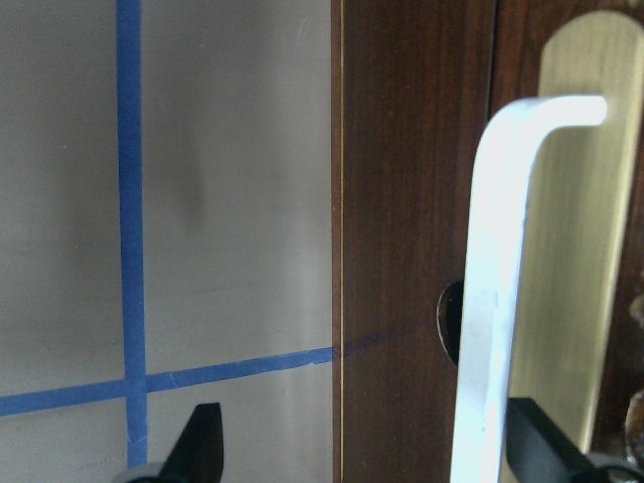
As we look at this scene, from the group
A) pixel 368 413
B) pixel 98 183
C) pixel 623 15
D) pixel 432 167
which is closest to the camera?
pixel 623 15

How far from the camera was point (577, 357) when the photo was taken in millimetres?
130

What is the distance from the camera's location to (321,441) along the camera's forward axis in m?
0.302

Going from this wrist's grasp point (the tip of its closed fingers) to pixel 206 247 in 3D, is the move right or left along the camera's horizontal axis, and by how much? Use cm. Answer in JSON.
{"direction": "left", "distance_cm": 7.3}

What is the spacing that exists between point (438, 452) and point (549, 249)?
0.401 ft

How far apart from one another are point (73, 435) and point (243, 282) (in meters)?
0.111

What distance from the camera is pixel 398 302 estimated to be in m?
0.222

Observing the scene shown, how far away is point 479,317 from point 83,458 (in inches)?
8.49

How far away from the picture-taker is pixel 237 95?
0.230 m

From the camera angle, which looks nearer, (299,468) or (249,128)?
(249,128)

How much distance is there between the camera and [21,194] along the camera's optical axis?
19.8cm

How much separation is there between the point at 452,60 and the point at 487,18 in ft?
0.066

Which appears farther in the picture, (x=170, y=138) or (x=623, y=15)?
(x=170, y=138)

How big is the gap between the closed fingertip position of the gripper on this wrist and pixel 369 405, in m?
0.104

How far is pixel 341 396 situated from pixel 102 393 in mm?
134

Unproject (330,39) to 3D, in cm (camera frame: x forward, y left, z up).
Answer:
(24.6, -0.3, 10.7)

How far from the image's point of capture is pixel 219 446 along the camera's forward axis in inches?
5.59

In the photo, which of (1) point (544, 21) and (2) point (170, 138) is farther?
(2) point (170, 138)

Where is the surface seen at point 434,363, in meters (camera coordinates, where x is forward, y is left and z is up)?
(0.205, -0.048, -0.053)

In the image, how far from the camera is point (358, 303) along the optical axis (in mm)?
254

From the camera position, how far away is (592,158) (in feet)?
0.392

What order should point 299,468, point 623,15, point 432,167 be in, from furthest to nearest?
point 299,468 → point 432,167 → point 623,15

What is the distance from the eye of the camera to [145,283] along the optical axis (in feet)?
0.751

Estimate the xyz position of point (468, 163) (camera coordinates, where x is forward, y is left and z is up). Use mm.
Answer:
(172, -53, 30)

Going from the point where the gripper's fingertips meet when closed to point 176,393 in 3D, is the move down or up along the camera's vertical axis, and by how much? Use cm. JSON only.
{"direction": "down", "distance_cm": 2.3}

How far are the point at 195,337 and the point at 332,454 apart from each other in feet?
0.430

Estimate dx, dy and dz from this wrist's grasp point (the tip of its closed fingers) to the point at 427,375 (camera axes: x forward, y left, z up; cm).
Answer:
(5.0, -3.4, -0.2)
